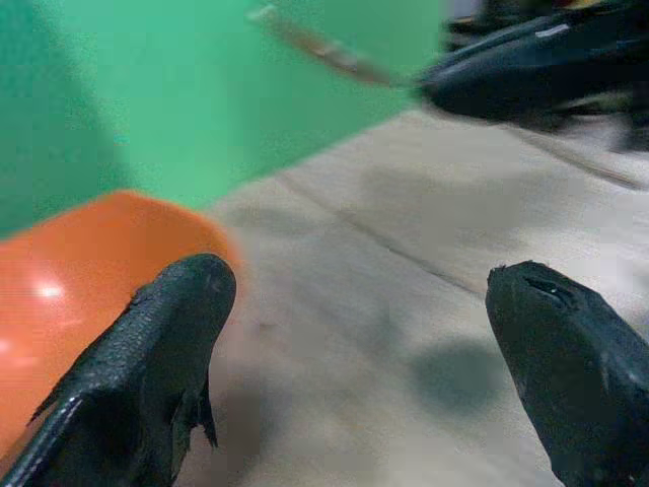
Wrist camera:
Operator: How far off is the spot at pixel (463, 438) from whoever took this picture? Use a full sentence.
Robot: The distance from the camera to the spot at pixel (463, 438) comes out to 196 millimetres.
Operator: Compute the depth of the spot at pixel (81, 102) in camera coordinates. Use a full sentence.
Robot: The camera sees the spot at pixel (81, 102) at a depth of 284 millimetres.
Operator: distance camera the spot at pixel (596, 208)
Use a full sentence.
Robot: Relative to the camera, the spot at pixel (596, 208) sits at a depth of 321 millimetres.
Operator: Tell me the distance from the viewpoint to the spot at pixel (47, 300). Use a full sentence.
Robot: The spot at pixel (47, 300) is at a depth of 266 millimetres.
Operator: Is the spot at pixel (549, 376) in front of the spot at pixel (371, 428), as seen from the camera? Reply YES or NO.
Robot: YES
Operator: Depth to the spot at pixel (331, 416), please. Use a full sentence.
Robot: Along the camera's viewing axis, the spot at pixel (331, 416) is 214 millimetres out.
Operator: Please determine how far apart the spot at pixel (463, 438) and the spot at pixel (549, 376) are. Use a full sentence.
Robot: The distance from the spot at pixel (463, 438) to the spot at pixel (549, 376) is 139 millimetres.
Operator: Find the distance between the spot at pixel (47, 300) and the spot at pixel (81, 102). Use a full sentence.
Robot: Going straight from the spot at pixel (47, 300) to the spot at pixel (81, 102) covers 135 millimetres.
